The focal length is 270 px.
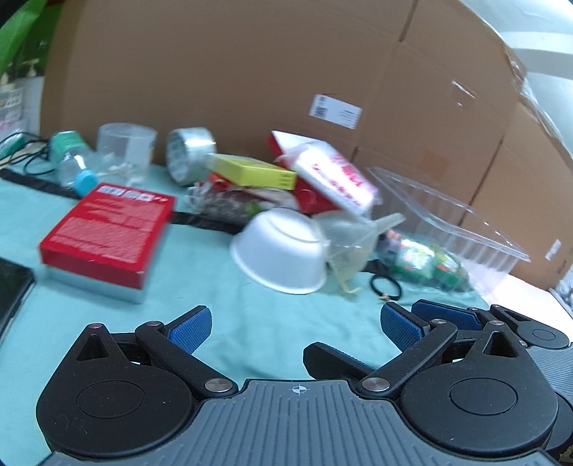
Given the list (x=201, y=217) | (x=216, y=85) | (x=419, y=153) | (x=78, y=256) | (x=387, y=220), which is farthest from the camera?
(x=419, y=153)

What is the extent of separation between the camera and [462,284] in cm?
39.6

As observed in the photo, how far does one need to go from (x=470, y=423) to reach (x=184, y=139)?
405mm

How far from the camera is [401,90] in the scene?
1.287 feet

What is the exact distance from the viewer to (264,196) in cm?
29.1

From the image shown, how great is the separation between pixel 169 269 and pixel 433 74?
52.0 centimetres

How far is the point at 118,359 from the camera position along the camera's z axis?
6.1 cm

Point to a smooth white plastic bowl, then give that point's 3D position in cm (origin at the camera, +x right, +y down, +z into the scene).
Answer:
[282, 251], at (-1.3, 0.8, 26.4)

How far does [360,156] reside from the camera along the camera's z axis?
46.0 cm

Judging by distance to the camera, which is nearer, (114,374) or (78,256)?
(114,374)

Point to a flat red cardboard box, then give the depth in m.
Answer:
[107, 233], 0.187 m

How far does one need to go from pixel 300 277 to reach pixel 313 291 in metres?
0.027

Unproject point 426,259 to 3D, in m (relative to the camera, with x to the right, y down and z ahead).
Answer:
(0.204, 0.026, 0.387)

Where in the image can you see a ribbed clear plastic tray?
(458, 229)

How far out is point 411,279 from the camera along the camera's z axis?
0.377 meters

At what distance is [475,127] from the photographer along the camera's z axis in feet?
1.436

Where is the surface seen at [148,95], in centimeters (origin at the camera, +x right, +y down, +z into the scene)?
(-25.2, -25.1, 35.5)

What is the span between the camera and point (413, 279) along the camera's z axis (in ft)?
1.235

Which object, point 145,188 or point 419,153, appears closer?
point 145,188

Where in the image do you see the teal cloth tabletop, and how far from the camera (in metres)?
[271, 333], 0.217 metres

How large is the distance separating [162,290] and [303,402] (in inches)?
7.74
